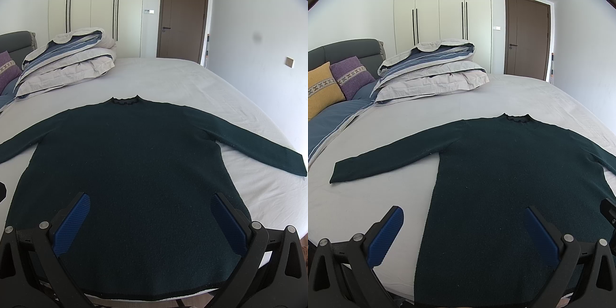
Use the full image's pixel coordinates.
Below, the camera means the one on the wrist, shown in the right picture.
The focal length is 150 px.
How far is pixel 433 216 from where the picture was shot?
23.3 cm

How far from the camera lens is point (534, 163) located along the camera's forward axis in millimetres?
322

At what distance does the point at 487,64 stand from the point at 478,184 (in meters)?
2.637

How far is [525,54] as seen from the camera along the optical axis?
219.6 cm

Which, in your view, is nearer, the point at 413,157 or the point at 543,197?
the point at 543,197

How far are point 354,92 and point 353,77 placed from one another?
190 mm

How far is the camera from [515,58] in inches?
90.56

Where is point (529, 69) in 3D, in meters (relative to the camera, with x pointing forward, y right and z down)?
(2.381, 1.380, -1.759)

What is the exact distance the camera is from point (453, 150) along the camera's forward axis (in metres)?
0.371

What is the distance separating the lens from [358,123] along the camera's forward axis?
22.84 inches

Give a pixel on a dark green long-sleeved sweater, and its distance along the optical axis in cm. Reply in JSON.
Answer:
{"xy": [498, 170], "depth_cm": 31.2}

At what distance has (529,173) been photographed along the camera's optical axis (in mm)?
302

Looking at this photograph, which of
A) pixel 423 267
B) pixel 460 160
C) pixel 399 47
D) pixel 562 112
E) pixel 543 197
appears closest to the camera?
pixel 423 267

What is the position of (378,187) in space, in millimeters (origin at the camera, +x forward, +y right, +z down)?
(283, -189, 74)

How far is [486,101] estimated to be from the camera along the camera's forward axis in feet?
2.127

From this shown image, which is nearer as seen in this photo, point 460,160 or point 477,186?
point 477,186

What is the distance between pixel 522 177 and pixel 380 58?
2318 mm

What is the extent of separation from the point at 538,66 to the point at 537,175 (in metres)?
3.061
